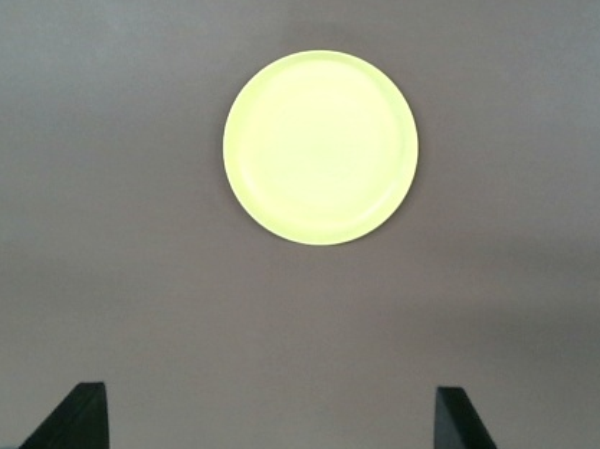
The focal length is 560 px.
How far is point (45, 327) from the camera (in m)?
0.596
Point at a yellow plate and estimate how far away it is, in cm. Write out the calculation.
Position in the image: (321, 146)
Endpoints: (223, 147), (416, 147)
Size in the image = 416 − 223 = 193 px
Physical size ≈ 18.5 cm
Distance from the camera = focal length × physical size ÷ size in the image = 560 × 18.5 ÷ 193 = 53.7 cm
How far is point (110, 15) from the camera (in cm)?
53.9
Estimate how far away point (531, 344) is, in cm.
57.0
